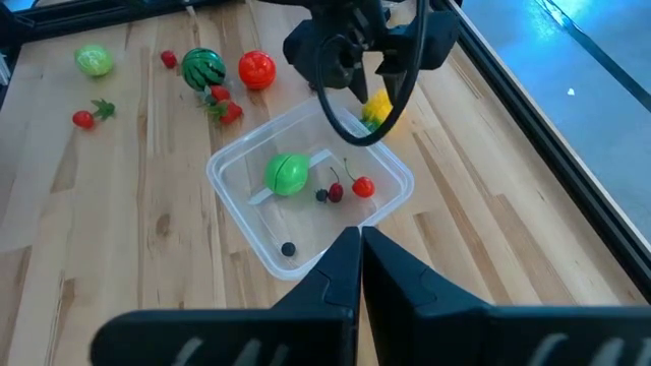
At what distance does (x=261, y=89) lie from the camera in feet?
1.637

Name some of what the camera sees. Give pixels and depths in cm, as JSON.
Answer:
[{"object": "small dark berry", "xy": [288, 249], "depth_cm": 36.4}, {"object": "green ball", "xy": [287, 174], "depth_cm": 37.5}]

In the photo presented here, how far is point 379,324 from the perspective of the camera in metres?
0.080

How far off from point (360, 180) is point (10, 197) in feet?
1.492

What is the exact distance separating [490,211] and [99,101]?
57.3 cm

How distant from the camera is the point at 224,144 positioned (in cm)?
45.0

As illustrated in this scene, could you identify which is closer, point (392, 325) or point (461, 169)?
point (392, 325)

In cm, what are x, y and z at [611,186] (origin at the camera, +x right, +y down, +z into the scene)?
(119.8, 0.8, 138.0)

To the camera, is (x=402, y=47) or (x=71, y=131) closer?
(x=402, y=47)

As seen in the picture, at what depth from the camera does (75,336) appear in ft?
1.106

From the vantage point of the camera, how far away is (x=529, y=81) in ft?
5.561

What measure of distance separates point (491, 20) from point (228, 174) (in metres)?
2.121

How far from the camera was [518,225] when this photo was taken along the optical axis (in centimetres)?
37.3

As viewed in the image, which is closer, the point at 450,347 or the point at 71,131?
the point at 450,347

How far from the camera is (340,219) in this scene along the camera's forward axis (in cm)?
38.7

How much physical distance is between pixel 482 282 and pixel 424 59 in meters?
0.238

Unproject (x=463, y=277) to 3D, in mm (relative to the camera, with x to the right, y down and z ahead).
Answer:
(143, 98, 347)

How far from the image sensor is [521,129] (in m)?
0.437
